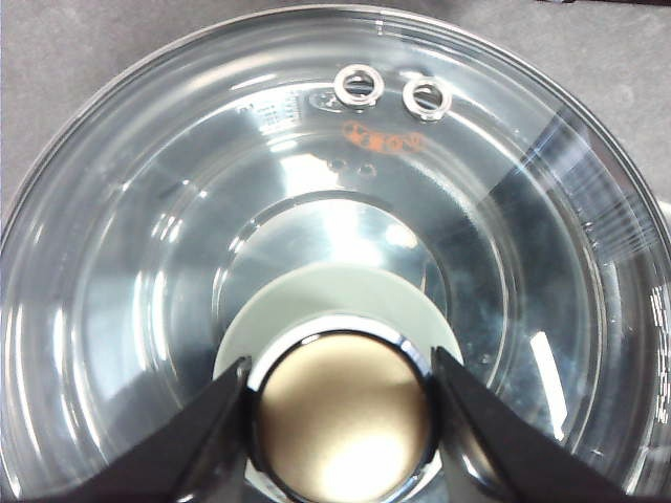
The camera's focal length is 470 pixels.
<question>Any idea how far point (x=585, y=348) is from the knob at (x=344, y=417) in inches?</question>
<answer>5.9</answer>
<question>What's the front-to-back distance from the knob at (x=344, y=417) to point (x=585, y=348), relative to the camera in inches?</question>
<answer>4.5</answer>
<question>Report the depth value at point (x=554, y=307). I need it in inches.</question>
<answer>8.3</answer>
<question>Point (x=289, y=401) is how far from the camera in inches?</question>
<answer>3.3</answer>
